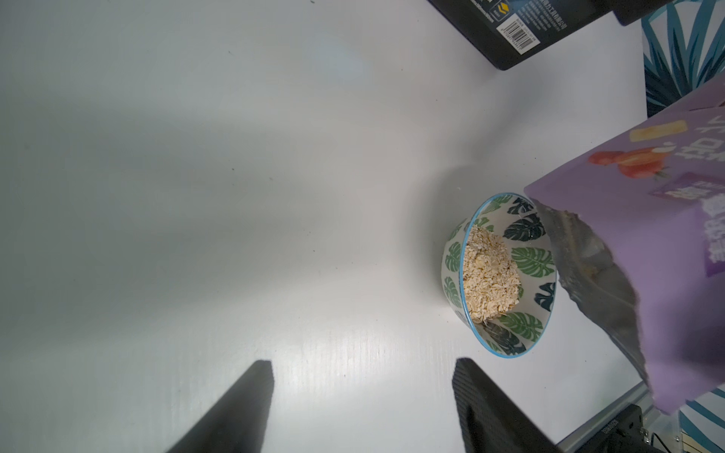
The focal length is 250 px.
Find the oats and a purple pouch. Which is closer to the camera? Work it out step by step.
Oats: pixel (488, 274), depth ≈ 23.3 cm
Purple pouch: pixel (647, 243), depth ≈ 12.3 cm
Comparison: 12.3 < 23.3
Closer to the camera: purple pouch
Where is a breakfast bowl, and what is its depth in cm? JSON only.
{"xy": [452, 271], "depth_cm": 19.4}
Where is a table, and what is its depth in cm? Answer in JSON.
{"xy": [195, 195], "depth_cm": 15.2}
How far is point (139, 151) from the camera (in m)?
0.141
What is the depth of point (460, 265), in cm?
18.3
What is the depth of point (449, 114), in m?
0.253
